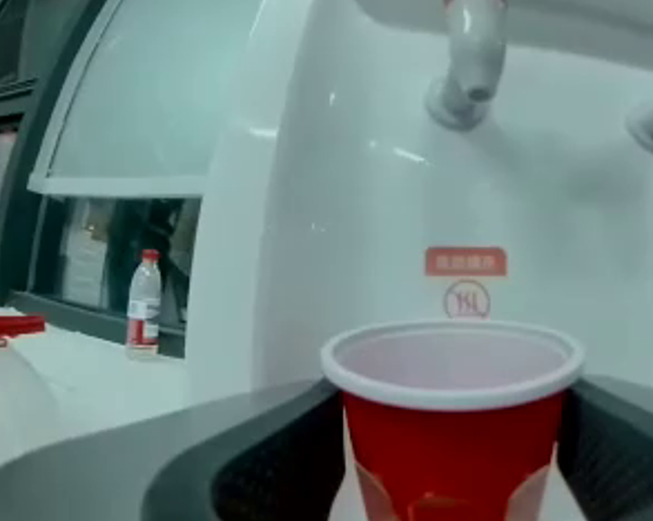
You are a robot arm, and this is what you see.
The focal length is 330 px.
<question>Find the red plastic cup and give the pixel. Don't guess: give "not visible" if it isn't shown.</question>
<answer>(451, 475)</answer>
